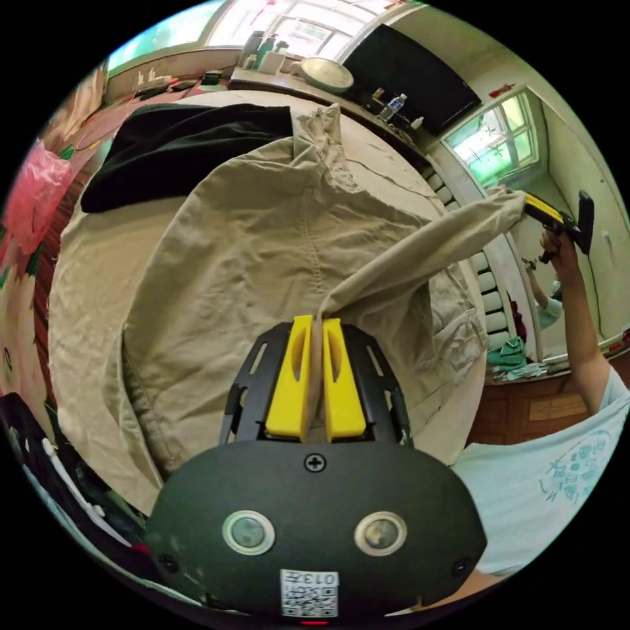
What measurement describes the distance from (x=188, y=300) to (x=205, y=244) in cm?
6.6

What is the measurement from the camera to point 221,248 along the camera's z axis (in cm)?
18.3

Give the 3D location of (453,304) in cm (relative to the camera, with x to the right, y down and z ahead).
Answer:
(37.5, -4.3, 42.7)

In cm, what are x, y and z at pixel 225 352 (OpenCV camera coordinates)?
(-8.7, 3.1, 15.9)

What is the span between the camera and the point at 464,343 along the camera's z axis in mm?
390

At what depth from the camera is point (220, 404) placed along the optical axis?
0.144 m

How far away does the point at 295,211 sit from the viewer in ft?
0.791

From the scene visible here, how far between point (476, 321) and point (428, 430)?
0.420 meters

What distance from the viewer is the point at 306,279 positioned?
23.6 cm

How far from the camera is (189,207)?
15.1 cm

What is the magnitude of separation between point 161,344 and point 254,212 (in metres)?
0.192

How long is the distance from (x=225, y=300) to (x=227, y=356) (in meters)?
0.057

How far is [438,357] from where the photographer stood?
0.312 m

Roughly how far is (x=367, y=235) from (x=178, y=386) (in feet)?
1.168

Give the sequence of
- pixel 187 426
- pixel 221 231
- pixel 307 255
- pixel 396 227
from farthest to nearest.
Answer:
pixel 396 227, pixel 307 255, pixel 221 231, pixel 187 426

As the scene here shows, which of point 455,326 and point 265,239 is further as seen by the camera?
point 455,326

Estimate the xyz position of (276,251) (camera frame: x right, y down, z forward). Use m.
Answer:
(-0.052, -0.087, 0.222)

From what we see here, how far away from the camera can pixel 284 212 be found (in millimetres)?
232

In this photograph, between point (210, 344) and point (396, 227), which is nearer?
point (210, 344)

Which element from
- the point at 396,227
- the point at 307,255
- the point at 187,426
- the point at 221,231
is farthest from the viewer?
the point at 396,227

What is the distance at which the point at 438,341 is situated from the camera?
32.8cm

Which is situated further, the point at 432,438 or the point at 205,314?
the point at 432,438

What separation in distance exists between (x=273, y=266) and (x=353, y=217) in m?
0.198
